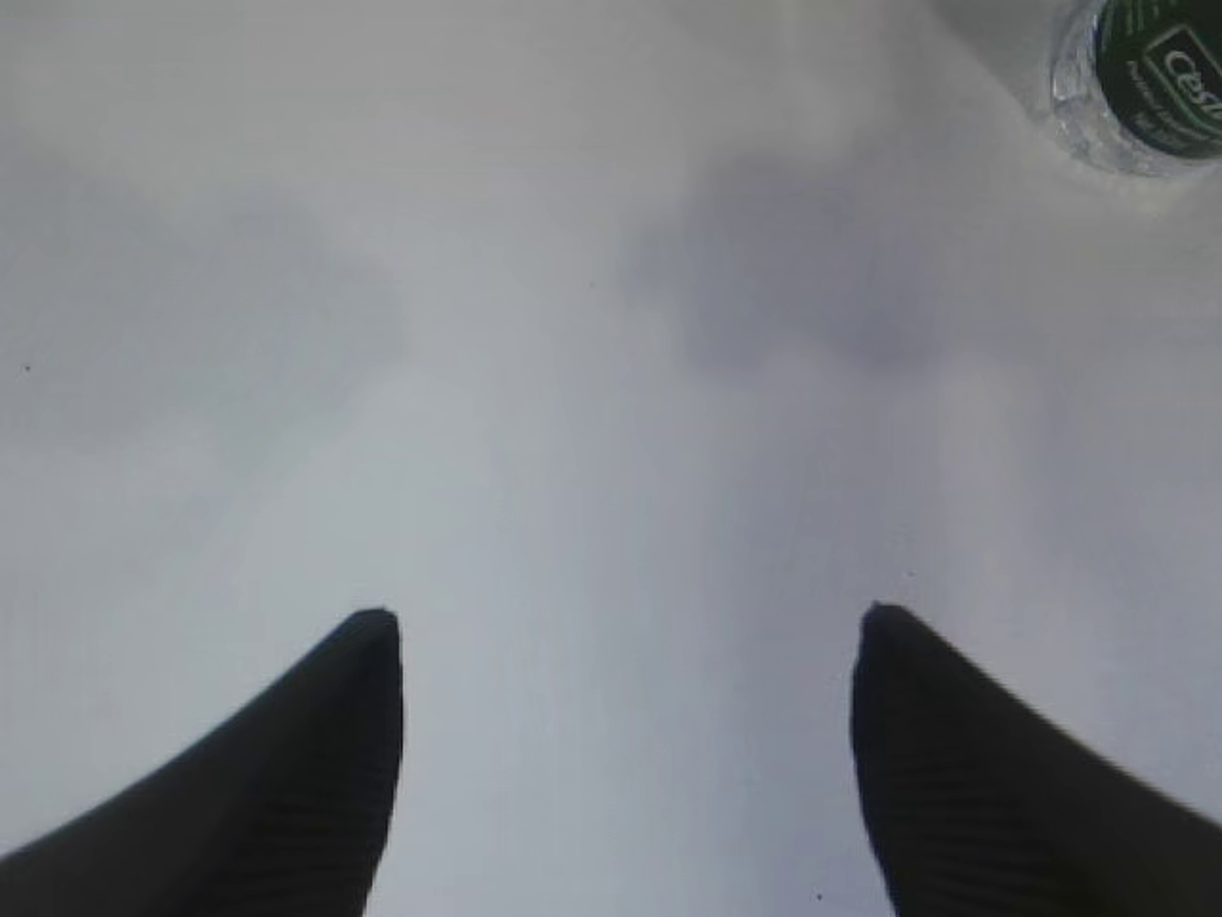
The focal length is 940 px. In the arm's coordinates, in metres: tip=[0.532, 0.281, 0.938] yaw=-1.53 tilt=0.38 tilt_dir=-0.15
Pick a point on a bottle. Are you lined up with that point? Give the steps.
Bottle: pixel (1138, 62)
Spot straight below the gripper: (580, 535)
Error right in the image ≈ 0.142 m
Error up in the image ≈ 0.129 m
Image right, in the arm's axes = (cos(yaw), sin(yaw)) = (cos(-1.53), sin(-1.53)) = (0.041, -0.999)
Image up, in the arm's axes = (-sin(yaw), cos(yaw)) = (0.999, 0.041)
Move = error right · image right + error up · image up = 0.142 · (0.041, -0.999) + 0.129 · (0.999, 0.041) = (0.135, -0.137) m
Target = tip + move = (0.532, 0.281) + (0.135, -0.137) = (0.667, 0.144) m
Length of the move = √(0.135² + (-0.137)²) = 0.192 m
Lined up (within 0.02 m)? 0.192 ≥ 0.02, so no
